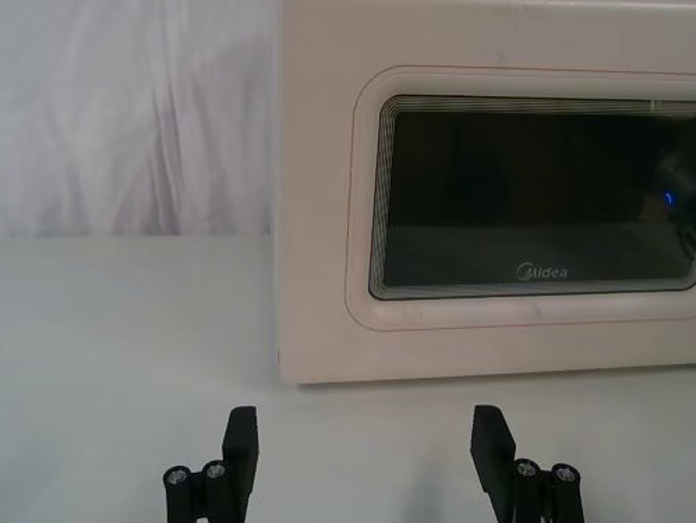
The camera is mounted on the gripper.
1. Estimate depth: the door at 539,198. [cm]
34 centimetres.
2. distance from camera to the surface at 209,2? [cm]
The surface at 209,2 sits about 59 centimetres away.
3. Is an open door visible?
nope
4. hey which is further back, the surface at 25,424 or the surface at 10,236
the surface at 10,236
